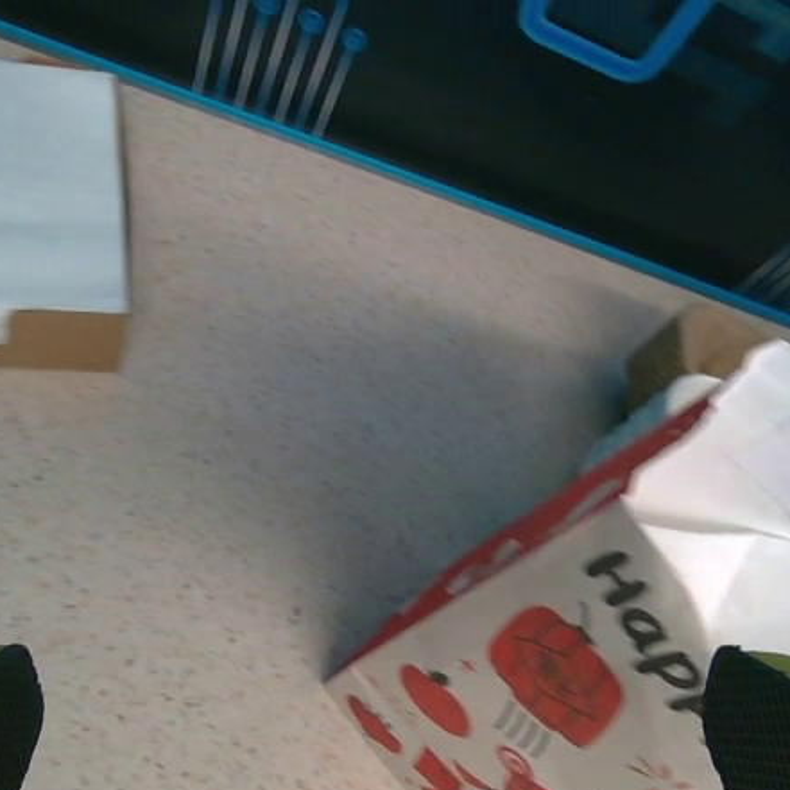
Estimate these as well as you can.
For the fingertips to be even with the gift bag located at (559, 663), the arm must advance 9.4 centimetres.
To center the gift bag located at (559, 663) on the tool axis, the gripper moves 5.9 centimetres to the right and 9.1 centimetres down.
